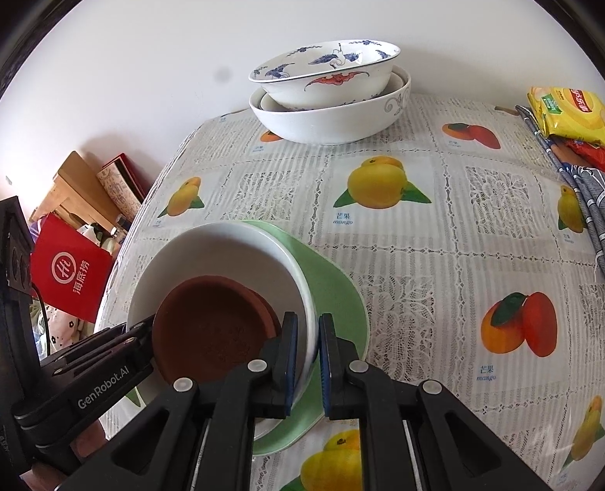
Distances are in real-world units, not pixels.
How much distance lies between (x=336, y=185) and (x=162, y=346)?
7.72 inches

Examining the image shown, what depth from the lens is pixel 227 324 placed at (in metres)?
0.124

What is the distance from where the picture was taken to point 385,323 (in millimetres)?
152

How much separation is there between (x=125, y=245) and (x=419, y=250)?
14.85 inches

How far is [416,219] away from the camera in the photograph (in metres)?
0.186

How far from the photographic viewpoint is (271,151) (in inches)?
11.30

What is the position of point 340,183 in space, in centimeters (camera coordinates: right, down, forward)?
(3.6, -6.0, 22.3)

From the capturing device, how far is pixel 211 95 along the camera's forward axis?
376 millimetres

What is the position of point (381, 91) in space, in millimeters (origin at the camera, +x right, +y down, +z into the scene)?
(86, -173, 215)

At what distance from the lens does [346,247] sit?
19.1 centimetres

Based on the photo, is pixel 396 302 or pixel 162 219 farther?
pixel 162 219

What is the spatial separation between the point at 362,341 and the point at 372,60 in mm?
333

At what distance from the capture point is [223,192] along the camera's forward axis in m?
0.270

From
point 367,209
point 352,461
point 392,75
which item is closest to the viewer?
point 352,461

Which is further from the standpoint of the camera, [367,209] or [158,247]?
[158,247]

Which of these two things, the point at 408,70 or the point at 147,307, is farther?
the point at 408,70

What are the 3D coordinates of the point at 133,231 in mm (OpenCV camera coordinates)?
(-257, -25, 297)

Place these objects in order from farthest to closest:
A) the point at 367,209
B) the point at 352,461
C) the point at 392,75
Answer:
the point at 392,75 > the point at 367,209 > the point at 352,461

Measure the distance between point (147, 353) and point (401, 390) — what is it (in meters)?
0.122

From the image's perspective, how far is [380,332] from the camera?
0.150 m

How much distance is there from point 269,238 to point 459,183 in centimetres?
19.3

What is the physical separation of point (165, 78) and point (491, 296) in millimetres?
605

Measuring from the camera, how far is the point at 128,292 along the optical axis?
23.7 centimetres
